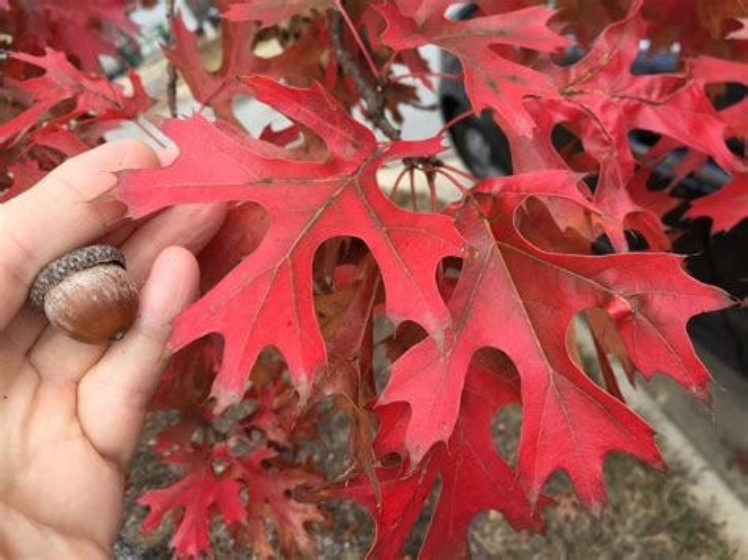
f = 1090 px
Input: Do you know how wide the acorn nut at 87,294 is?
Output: 1.7 cm
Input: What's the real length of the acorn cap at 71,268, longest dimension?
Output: 1.8 cm
